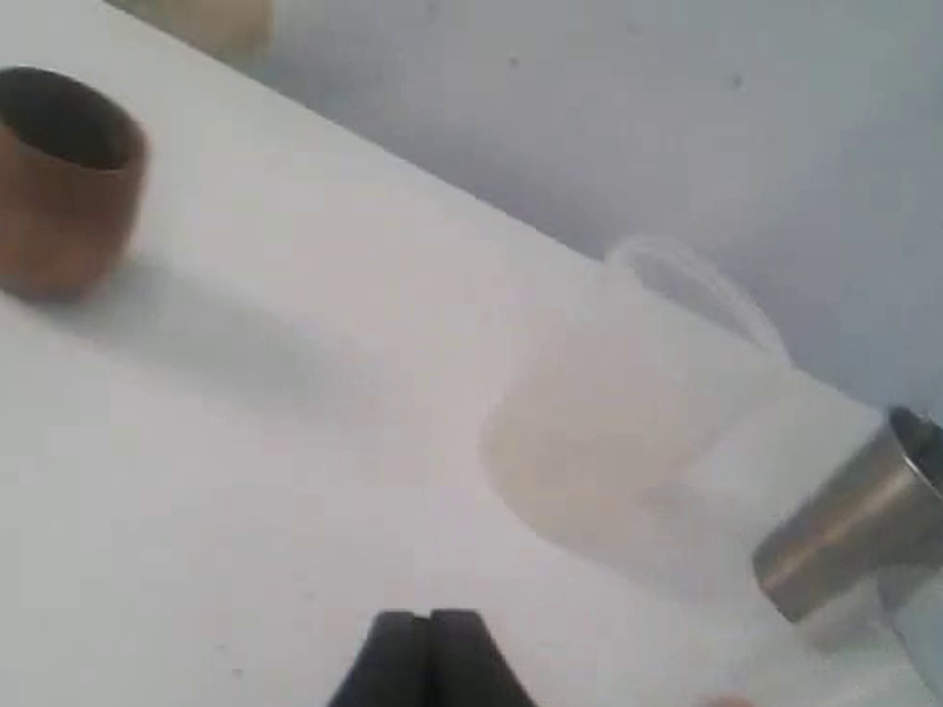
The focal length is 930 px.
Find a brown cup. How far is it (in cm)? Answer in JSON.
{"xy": [44, 181], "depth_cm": 36.0}
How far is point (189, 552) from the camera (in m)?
0.36
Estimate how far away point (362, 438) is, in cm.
46.1
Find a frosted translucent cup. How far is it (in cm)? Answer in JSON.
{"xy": [605, 428], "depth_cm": 44.5}
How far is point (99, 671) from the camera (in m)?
0.31
